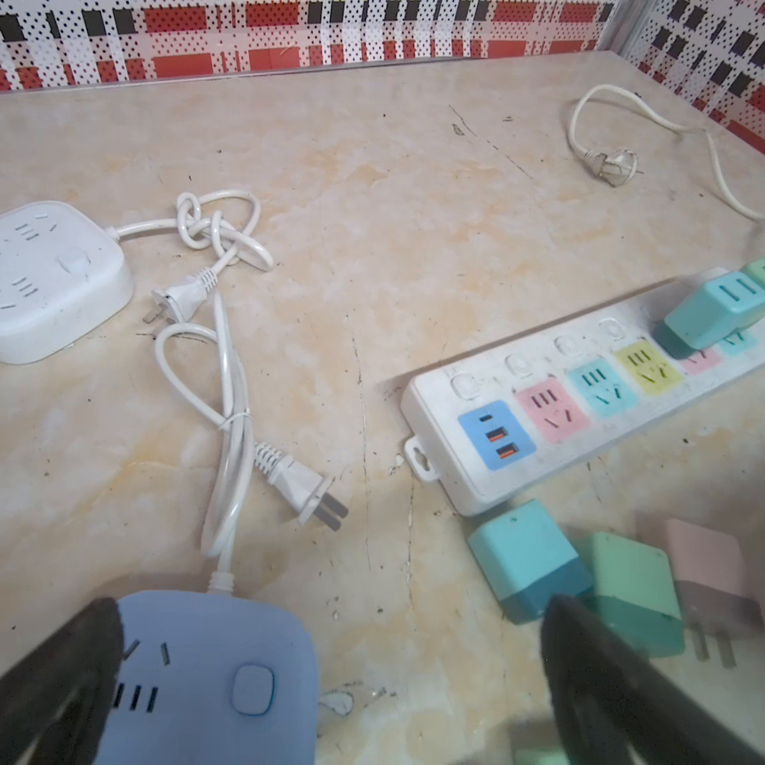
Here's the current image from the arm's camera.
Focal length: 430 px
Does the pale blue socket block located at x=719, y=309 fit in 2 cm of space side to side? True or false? false
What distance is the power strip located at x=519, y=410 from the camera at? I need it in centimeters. 25.2 cm
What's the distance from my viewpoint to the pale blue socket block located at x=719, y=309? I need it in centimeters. 25.7 cm
